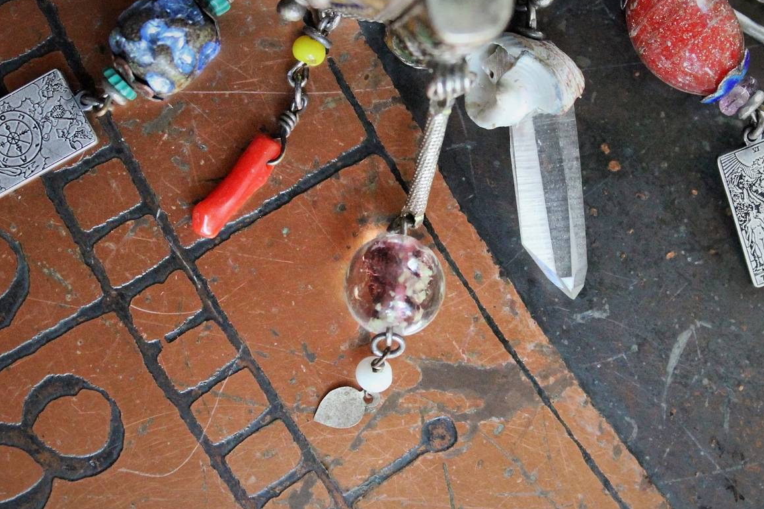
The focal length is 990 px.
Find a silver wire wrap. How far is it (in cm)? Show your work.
Location: (434, 136)
Endpoints: (410, 222), (454, 65)
Size in pixels = √((454 - 410)² + (222 - 65)²) = 163 px
Actual size ≈ 2.2 cm
Distance = focal length · actual size / size in pixels = 990 · 2.2 / 163 = 13.4 cm
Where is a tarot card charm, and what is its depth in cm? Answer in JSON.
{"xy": [12, 140], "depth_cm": 14.3}
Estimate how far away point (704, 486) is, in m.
0.152
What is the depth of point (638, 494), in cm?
15.1
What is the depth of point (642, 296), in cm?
15.2
